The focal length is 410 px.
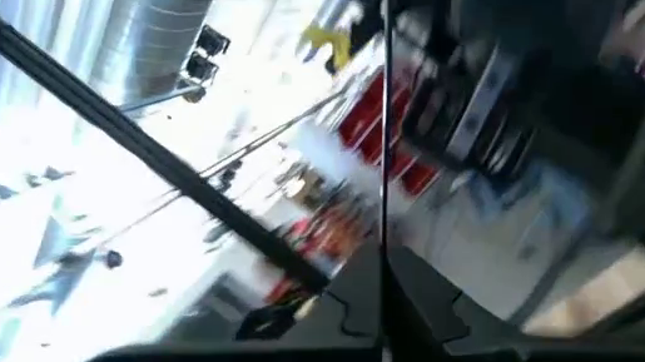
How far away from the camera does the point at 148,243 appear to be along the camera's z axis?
10.866 feet

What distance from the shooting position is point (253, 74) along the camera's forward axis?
147.67 inches

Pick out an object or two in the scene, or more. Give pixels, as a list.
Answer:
- thin straight strip (386, 114)

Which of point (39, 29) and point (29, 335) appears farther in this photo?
point (29, 335)

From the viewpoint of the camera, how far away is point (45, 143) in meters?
2.34

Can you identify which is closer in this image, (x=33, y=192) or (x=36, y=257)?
(x=33, y=192)

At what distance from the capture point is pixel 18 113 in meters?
2.13

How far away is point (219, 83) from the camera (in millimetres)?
3648

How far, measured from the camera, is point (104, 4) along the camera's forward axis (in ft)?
6.88

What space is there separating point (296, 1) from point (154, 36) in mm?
1629

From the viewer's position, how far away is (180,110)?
3.57 metres

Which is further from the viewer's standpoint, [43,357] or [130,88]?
[43,357]

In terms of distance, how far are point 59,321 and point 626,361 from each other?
373.7 centimetres

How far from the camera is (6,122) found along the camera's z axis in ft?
6.92

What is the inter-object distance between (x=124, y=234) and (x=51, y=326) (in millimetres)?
797

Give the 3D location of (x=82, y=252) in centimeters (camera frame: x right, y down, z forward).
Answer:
(-170.1, 50.9, 296.0)

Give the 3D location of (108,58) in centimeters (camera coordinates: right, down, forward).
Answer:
(-122.1, -70.1, 239.8)

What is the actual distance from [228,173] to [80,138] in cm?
146.8
